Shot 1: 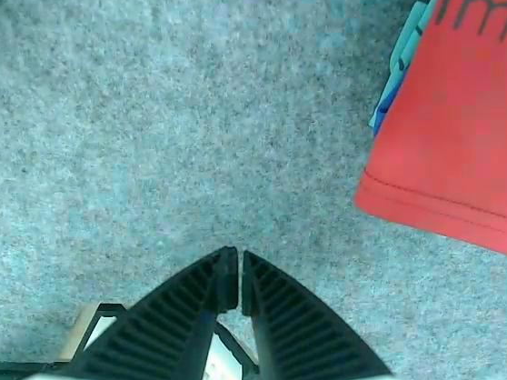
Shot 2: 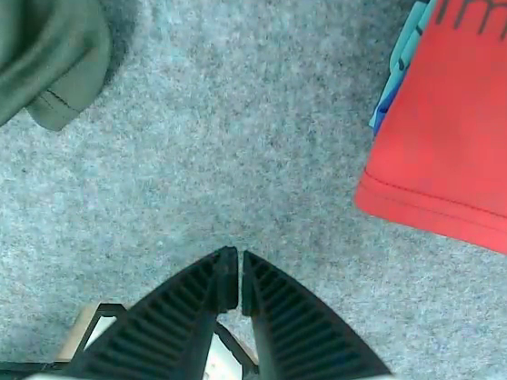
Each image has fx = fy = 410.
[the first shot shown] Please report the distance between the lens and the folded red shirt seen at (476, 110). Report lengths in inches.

Approximately 6.0 in.

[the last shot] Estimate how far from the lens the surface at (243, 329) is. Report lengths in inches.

It's 10.2 in away.

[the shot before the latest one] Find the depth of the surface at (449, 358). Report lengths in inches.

Close to 10.4 in.

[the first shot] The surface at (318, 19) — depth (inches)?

7.3 in or so.

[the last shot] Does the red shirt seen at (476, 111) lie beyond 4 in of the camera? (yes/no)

Yes.

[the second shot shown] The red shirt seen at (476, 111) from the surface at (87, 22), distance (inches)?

approx 6.7 in

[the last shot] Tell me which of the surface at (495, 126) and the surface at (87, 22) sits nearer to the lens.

The surface at (495, 126) is the nearer one.

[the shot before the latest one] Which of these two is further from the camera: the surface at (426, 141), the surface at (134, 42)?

The surface at (134, 42) sits farther back.

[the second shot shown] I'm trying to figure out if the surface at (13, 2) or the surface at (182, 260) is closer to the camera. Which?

The nearer one is the surface at (13, 2).

